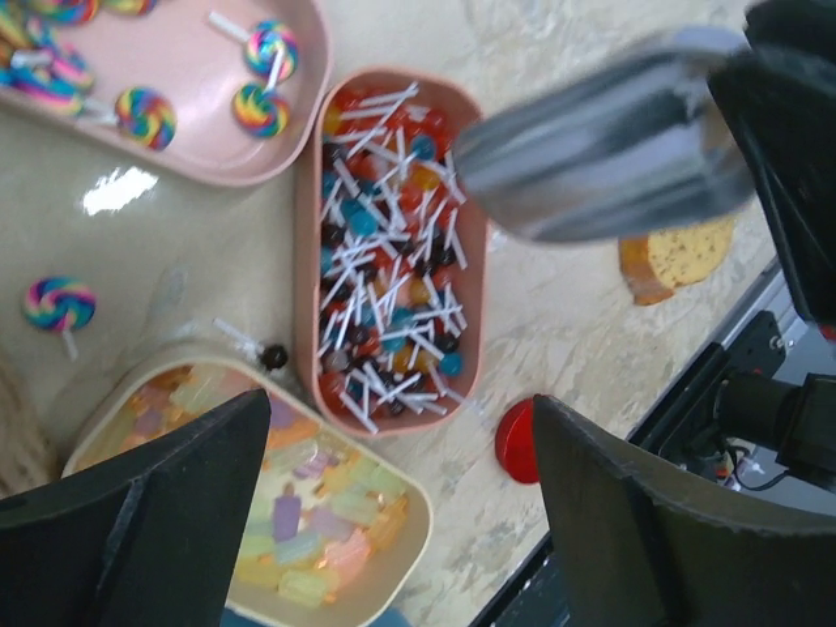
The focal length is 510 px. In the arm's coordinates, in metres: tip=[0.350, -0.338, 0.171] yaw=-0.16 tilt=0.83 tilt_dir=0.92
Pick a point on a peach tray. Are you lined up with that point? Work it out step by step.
Peach tray: at (439, 94)
Going straight down, the gripper lands at: (282, 329)
Offset right in the picture ≈ 0.078 m
Offset up in the picture ≈ 0.126 m
Picture right, in the arm's axes = (cos(yaw), sin(yaw)) = (cos(-0.16), sin(-0.16)) = (0.987, -0.159)
Picture up, in the arm's axes = (-sin(yaw), cos(yaw)) = (0.159, 0.987)
Move = offset right · picture right + offset up · picture up = 0.078 · (0.987, -0.159) + 0.126 · (0.159, 0.987) = (0.097, 0.112) m
Target = tip + move = (0.350, -0.338) + (0.097, 0.112) = (0.447, -0.226) m
Length of the move = √(0.097² + 0.112²) = 0.148 m
Lined up (within 0.02 m)? 0.148 ≥ 0.02, so no
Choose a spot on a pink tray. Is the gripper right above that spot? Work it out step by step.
Pink tray: at (170, 51)
Going straight down, the gripper lands at: (282, 329)
Offset right in the picture ≈ -0.050 m
Offset up in the picture ≈ 0.134 m
Picture right, in the arm's axes = (cos(yaw), sin(yaw)) = (cos(-0.16), sin(-0.16)) = (0.987, -0.159)
Picture up, in the arm's axes = (-sin(yaw), cos(yaw)) = (0.159, 0.987)
Move = offset right · picture right + offset up · picture up = -0.050 · (0.987, -0.159) + 0.134 · (0.159, 0.987) = (-0.028, 0.140) m
Target = tip + move = (0.350, -0.338) + (-0.028, 0.140) = (0.322, -0.198) m
Length of the move = √((-0.028)² + 0.140²) = 0.143 m
Lined up (within 0.02 m)? 0.143 ≥ 0.02, so no
